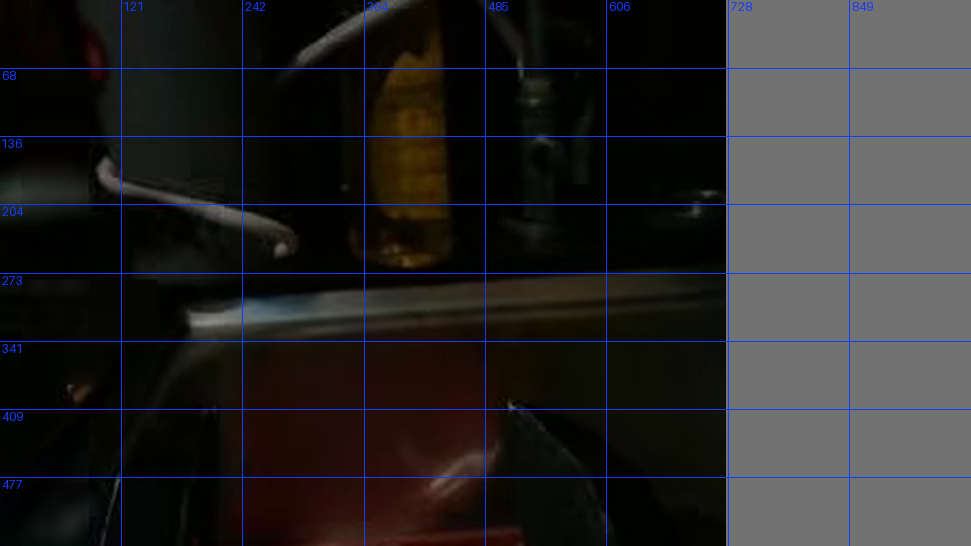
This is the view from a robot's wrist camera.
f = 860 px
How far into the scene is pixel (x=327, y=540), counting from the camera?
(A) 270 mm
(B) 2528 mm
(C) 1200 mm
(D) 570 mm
(D) 570 mm
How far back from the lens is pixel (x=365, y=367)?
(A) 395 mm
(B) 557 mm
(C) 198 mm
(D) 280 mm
(B) 557 mm
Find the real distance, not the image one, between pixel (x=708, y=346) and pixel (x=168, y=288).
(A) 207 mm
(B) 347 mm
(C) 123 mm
(B) 347 mm
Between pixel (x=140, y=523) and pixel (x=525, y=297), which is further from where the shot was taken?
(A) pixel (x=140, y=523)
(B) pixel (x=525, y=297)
(B) pixel (x=525, y=297)
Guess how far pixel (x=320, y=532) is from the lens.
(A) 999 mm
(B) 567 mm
(B) 567 mm
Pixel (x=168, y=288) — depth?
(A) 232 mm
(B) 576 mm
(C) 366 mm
(B) 576 mm
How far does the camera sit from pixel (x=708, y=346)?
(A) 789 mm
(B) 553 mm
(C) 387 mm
(B) 553 mm
